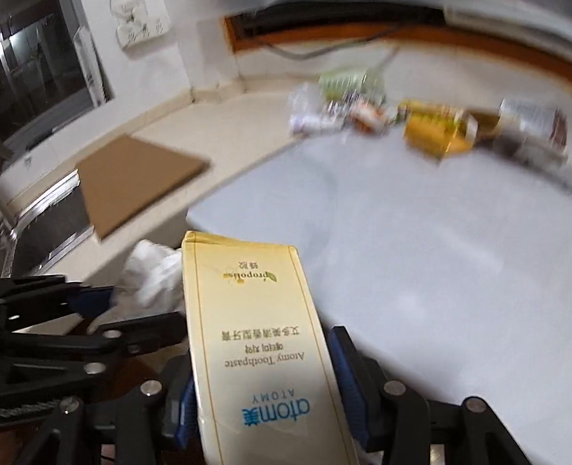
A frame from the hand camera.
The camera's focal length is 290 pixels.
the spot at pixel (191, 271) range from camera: 9.8 centimeters
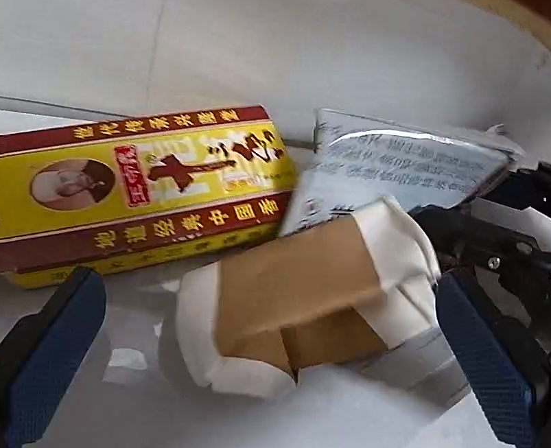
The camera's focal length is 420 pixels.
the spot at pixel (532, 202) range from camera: 18.8 centimeters
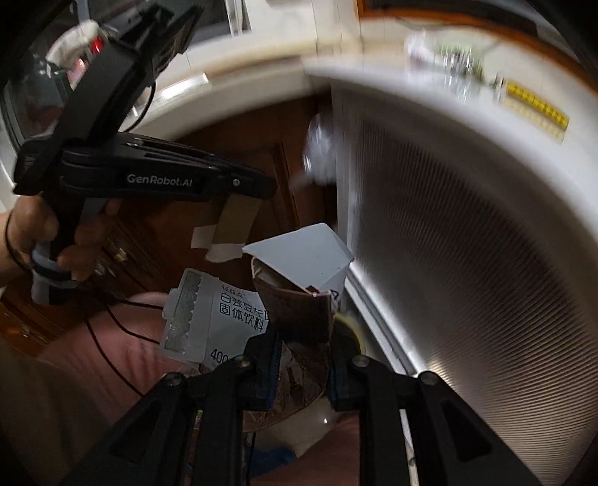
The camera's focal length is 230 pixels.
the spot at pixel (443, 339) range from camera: 20.4 centimeters
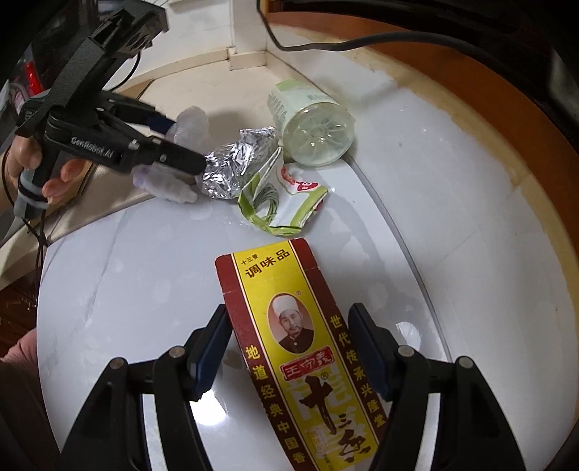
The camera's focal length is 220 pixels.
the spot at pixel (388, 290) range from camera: 14.9 centimeters
